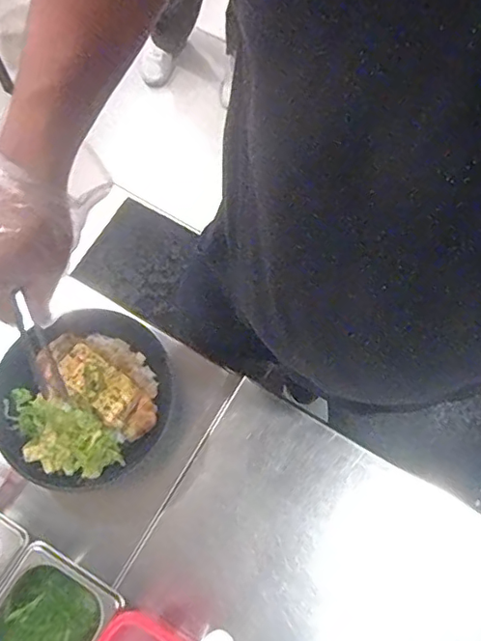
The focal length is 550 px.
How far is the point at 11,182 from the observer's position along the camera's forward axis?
1.351 ft

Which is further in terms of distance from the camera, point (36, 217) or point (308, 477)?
point (308, 477)

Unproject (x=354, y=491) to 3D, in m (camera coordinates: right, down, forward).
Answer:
(0.130, 0.194, 0.616)

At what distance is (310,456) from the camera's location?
2.008 ft

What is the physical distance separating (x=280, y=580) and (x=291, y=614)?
3.4cm

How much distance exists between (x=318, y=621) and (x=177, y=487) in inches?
8.01

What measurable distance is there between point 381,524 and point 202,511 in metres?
0.201

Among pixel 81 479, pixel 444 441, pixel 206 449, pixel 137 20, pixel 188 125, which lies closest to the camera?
pixel 137 20

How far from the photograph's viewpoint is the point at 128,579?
57.5 cm

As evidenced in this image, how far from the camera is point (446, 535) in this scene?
1.990 ft

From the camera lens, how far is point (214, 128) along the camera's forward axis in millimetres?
1815

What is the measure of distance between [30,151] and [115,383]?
252mm

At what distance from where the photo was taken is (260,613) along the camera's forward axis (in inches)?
22.61

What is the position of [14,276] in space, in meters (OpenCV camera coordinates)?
(-0.181, -0.035, 0.445)

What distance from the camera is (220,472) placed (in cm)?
60.9

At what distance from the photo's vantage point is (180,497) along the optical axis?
1.977 feet

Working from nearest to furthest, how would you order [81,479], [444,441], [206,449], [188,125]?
1. [81,479]
2. [206,449]
3. [444,441]
4. [188,125]

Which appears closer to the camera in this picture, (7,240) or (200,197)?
(7,240)

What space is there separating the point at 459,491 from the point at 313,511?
943 mm

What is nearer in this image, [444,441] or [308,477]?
[308,477]

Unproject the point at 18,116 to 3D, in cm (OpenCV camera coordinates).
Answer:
(-16.3, -15.1, 40.7)

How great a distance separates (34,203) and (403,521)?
1.651 feet

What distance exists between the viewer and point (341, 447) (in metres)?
0.619
